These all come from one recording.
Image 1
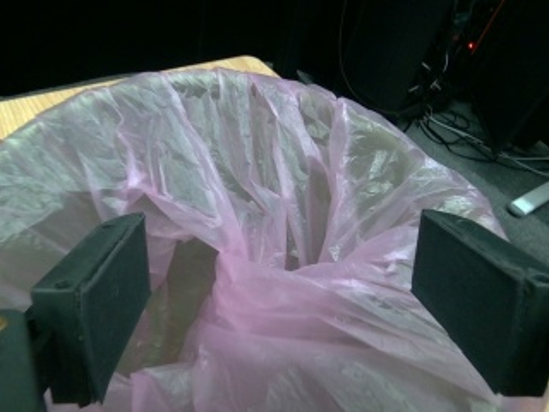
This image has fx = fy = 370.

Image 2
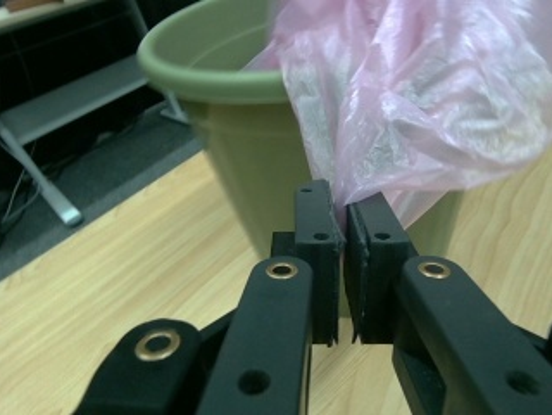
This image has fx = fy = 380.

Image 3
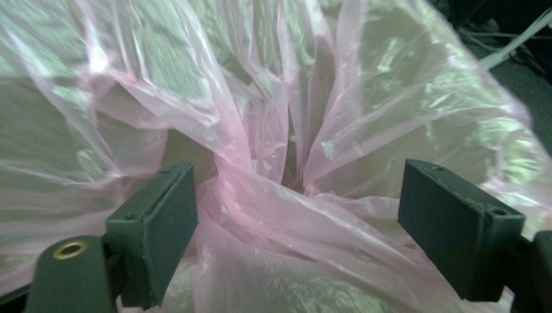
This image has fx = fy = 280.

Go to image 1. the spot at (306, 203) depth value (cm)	20
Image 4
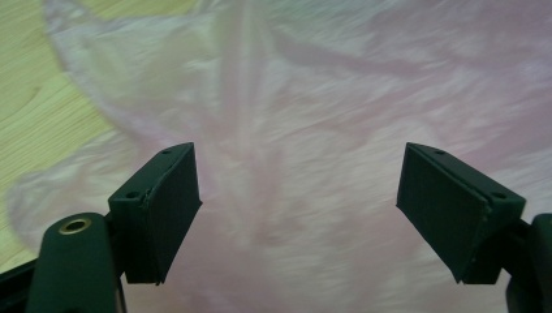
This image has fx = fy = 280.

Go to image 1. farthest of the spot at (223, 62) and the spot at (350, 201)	spot at (223, 62)
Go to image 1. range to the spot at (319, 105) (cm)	21
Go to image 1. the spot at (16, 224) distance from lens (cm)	13
